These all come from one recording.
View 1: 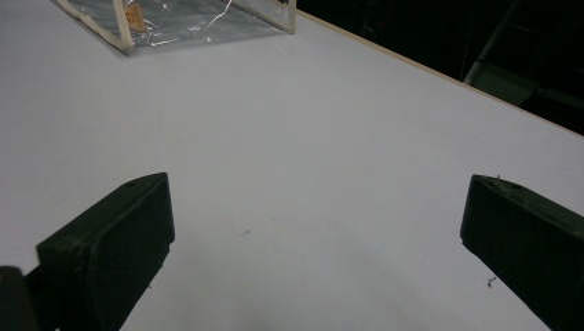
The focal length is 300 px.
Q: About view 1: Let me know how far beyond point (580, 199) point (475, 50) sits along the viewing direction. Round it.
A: 125 cm.
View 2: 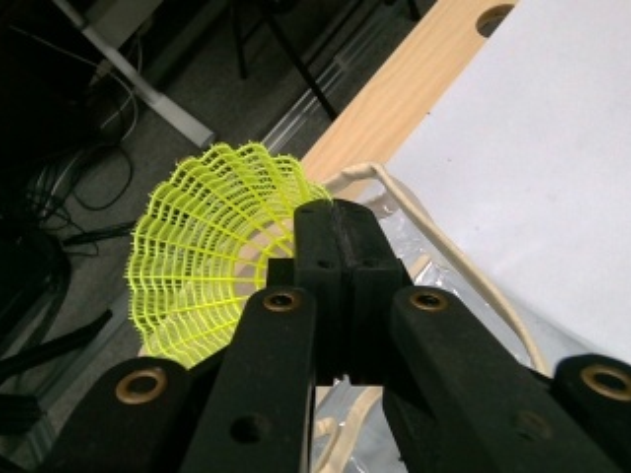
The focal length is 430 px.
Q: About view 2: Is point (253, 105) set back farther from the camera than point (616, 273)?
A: Yep.
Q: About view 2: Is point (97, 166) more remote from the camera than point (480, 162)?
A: Yep.
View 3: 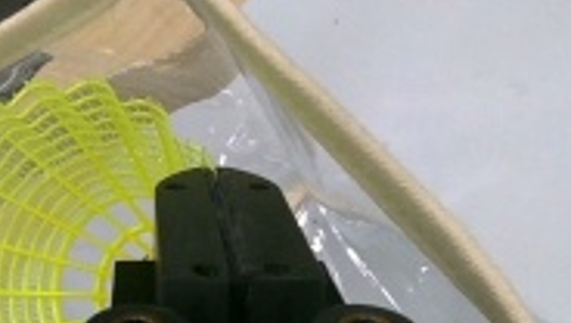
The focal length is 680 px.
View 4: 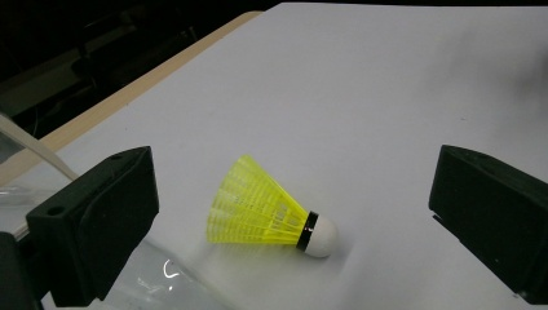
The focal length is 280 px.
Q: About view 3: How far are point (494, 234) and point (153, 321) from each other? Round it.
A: 25 cm.
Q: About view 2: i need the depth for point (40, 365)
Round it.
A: 134 cm.
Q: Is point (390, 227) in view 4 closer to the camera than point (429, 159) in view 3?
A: Yep.
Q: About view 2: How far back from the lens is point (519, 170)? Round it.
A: 38 cm.
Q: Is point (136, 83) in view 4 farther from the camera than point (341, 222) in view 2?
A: Yep.
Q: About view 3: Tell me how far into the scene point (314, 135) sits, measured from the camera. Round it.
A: 12 cm.
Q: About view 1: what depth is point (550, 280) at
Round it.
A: 7 cm.
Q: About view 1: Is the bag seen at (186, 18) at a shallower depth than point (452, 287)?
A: Nope.
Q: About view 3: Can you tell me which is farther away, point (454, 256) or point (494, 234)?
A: Point (494, 234).
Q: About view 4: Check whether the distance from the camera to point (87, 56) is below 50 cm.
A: Nope.
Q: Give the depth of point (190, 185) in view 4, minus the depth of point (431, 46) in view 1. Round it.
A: -137 cm.
